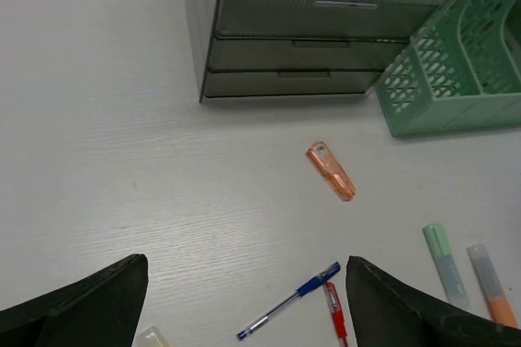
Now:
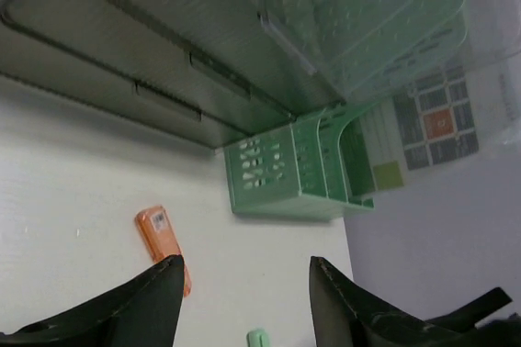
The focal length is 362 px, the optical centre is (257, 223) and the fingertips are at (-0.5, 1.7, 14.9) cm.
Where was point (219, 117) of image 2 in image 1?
[345, 68]
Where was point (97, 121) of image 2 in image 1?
[273, 103]
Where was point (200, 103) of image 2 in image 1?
[327, 64]
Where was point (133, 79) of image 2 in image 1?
[277, 70]
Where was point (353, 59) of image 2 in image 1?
out of view
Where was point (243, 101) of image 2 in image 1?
[346, 50]
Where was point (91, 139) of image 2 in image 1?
[271, 114]
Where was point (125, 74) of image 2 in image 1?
[272, 69]
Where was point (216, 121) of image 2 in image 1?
[344, 72]
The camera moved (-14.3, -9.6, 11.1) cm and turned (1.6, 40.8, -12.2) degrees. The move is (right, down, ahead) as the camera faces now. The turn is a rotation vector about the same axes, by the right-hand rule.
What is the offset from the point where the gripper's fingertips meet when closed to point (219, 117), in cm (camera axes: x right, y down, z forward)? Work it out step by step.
In image 1: (345, 68)
Lens distortion: small
Corrected for the turn = (345, 68) rotated by (-1.6, -40.8, 12.2) degrees = (108, 65)
Shift in x = 108 − 219 = -111 px
Pixels from centre = 108 − 257 = -149 px
Depth = (focal length × move right − pixels from centre × move ahead) / shift = (362 × (-14.3) − (-149) × 11.1) / (-111) = (-5176.6 − (-1653.9)) / (-111) = -3522.7 / (-111) = 31.7 cm
Right of the camera = (x − centre x) × depth / focal length = (219 − 257) × 31.7 / 362 = -3.3 cm
Down from the camera = (y − centre y) × depth / focal length = (117 − 223) × 31.7 / 362 = -9.3 cm
From the fingertips = (right, down, depth) − fingertips = (-3.3, -9.3, 31.7) − (-0.5, 1.7, 14.9) = (-2.8, -11.0, 16.8) cm
If I closed now, would that point be between the fingertips? no
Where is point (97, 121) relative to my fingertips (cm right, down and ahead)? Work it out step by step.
In image 1: (273, 103)
Lens distortion: small
Corrected for the turn = (273, 103) rotated by (-1.6, -40.8, 12.2) degrees = (10, 63)
Shift in x = 10 − 97 = -87 px
Pixels from centre = 10 − 257 = -247 px
Depth = (focal length × move right − pixels from centre × move ahead) / shift = (362 × (-14.3) − (-247) × 11.1) / (-87) = (-5176.6 − (-2741.7)) / (-87) = -2434.9 / (-87) = 28.0 cm
Right of the camera ≈ -12.5 cm
Down from the camera ≈ -8.0 cm
From the fingertips = (right, down, depth) − fingertips = (-12.5, -8.0, 28.0) − (-0.5, 1.7, 14.9) = (-12.0, -9.7, 13.1) cm
If I closed now, would that point be between the fingertips? no
